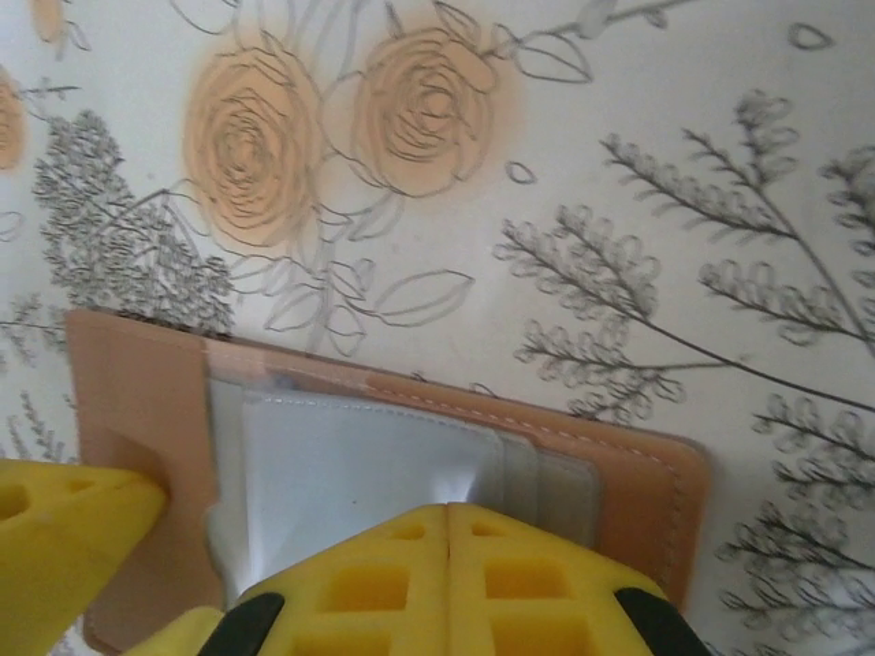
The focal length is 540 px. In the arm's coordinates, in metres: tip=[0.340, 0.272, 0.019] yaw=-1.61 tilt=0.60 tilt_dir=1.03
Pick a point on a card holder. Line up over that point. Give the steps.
Card holder: at (141, 375)
Where the gripper would land: (460, 519)
Offset right in the image ~ -0.094 m
Offset up in the image ~ 0.017 m
Image right, in the arm's axes = (cos(yaw), sin(yaw)) = (cos(-1.61), sin(-1.61)) = (-0.039, -0.999)
Image up, in the arm's axes = (-sin(yaw), cos(yaw)) = (0.999, -0.039)
Move = offset right * image right + offset up * image up = -0.094 * (-0.039, -0.999) + 0.017 * (0.999, -0.039) = (0.021, 0.093) m
Target = tip + move = (0.340, 0.272) + (0.021, 0.093) = (0.361, 0.365) m
Distance to move = sqrt(0.021**2 + 0.093**2) = 0.095 m
Lined up before moving (within 0.02 m)? 0.095 >= 0.02, so no
